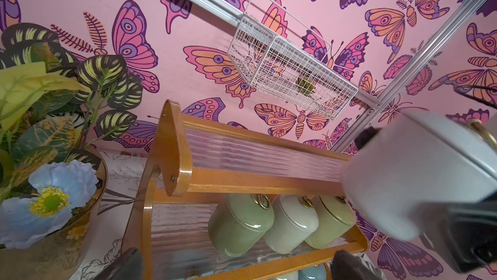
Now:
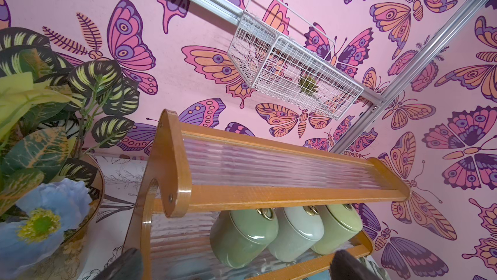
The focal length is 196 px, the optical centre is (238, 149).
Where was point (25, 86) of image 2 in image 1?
[39, 74]
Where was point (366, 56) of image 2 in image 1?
[362, 60]
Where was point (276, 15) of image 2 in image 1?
[274, 18]
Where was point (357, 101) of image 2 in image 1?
[353, 104]
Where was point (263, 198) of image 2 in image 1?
[259, 184]
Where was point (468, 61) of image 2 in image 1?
[460, 65]
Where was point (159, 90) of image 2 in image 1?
[161, 88]
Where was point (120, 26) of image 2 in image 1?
[125, 25]
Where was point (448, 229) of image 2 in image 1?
hidden
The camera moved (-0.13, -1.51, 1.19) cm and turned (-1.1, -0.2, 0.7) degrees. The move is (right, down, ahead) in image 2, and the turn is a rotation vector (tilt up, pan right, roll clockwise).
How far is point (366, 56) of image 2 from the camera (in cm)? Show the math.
Same point in image 1: (362, 60)
Lens distortion: small, but non-square pixels can throw off triangulation
Depth by eye ≈ 62.2 cm
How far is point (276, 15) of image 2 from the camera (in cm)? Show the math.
Same point in image 1: (274, 18)
Lens distortion: small, but non-square pixels can throw off triangulation
Depth by eye ≈ 45.4 cm
